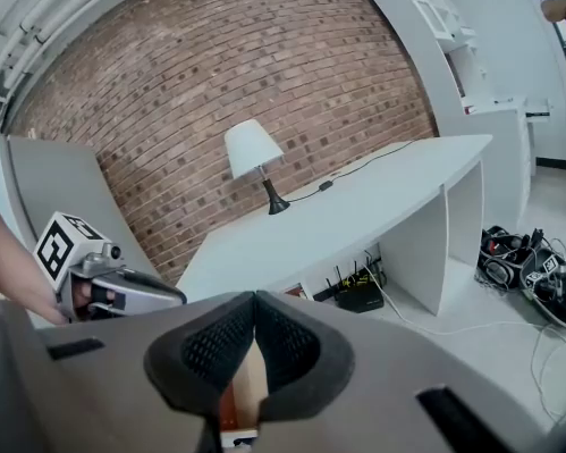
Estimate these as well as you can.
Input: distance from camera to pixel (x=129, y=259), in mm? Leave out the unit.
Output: 653
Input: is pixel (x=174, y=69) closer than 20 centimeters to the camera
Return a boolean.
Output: False
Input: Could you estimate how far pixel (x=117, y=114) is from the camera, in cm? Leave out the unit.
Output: 57.1
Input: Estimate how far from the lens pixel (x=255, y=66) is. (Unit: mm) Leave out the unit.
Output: 677
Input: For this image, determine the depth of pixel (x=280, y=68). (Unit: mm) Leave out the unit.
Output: 707
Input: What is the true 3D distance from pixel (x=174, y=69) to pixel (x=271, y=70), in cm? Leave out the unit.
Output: 53.1
